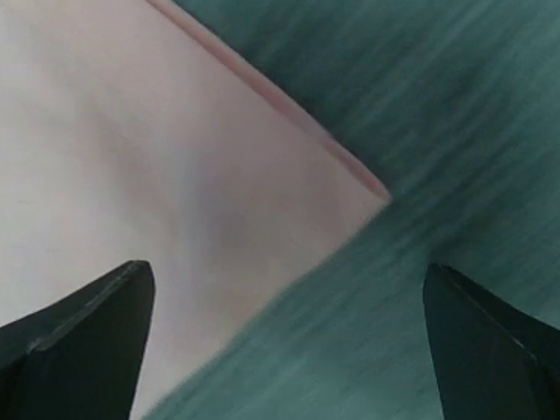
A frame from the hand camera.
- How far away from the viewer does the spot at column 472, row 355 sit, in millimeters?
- 113 millimeters
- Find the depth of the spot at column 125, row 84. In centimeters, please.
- 16.0 centimeters
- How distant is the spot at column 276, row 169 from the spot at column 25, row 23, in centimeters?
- 8.0 centimeters
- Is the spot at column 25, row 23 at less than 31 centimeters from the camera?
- yes
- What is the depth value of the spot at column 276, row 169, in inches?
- 6.1 inches
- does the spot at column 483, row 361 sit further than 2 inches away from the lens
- yes
